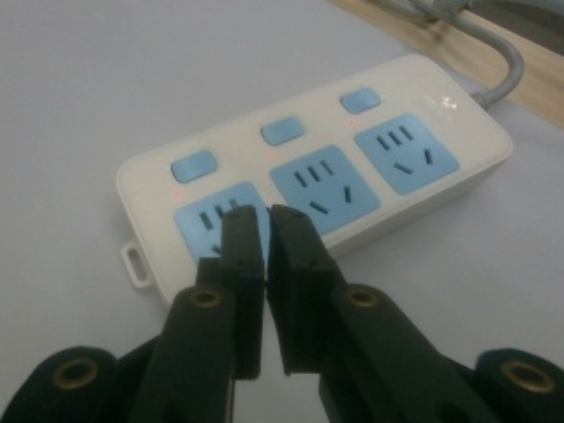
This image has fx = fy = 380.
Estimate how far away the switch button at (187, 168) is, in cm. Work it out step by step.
Physical span ≈ 1.8 cm
Edge pixels: (173, 174), (213, 158)
Span in pixels = √((213 − 173)² + (174 − 158)²) = 43 px
Depth = focal length × physical span / span in pixels = 380 × 1.8 / 43 = 15.9 cm
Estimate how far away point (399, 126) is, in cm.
17.1
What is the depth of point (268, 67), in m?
0.230
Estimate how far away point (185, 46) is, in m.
0.236
